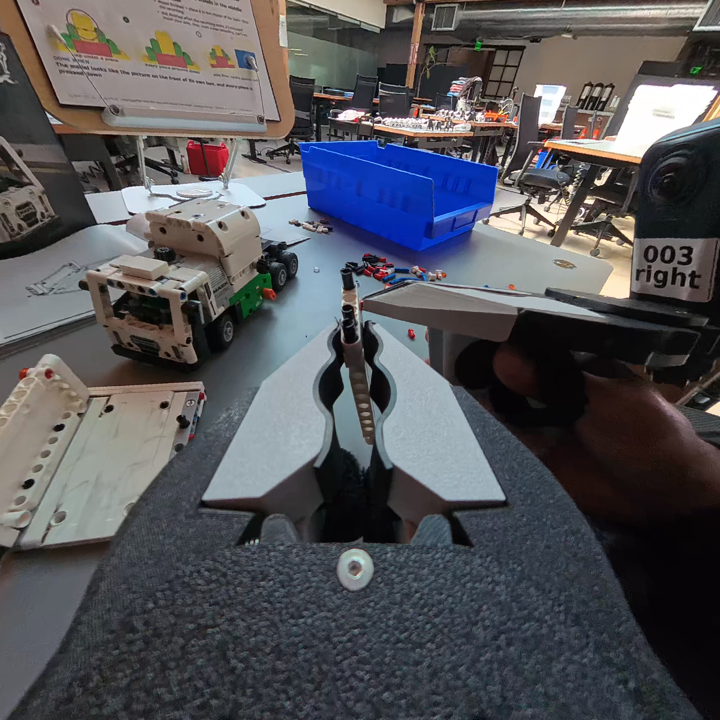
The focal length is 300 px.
Operator: Depth reading at the blue bin located at (397,191)? Give it in metres.
Robot: Close to 0.438 m.
Operator: please estimate depth for the grey holed beam located at (356,374)
Give it in metres.
Robot: About 0.129 m.
Operator: What distance is the truck located at (183,280) from the camera at? Give it in metres.
Robot: Looks like 0.207 m.
Operator: Which one's further back, the spot at pixel (50,346) or the spot at pixel (18,569)?
Robot: I think the spot at pixel (50,346).
Operator: Need depth of the spot at pixel (401,114) from the camera. Give it in metres.
Robot: About 3.572 m.
